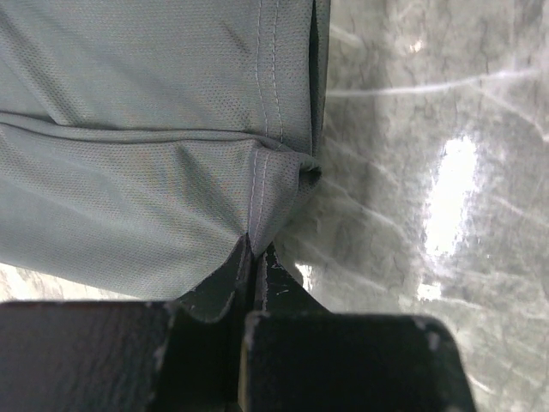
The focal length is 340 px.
Operator: What's the straight distance from the spot at (274, 112) over to the spot at (481, 119)? [centimeters] Answer in JSON.
Robot: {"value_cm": 7.5}
Operator: What's the straight distance from the spot at (523, 324) over to the spot at (279, 244)? [centimeters] Answer in JSON.
Robot: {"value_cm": 10.3}
Operator: What's the straight distance from the spot at (126, 295) over to the spot at (262, 165)? [centimeters] Answer in JSON.
Robot: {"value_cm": 12.3}
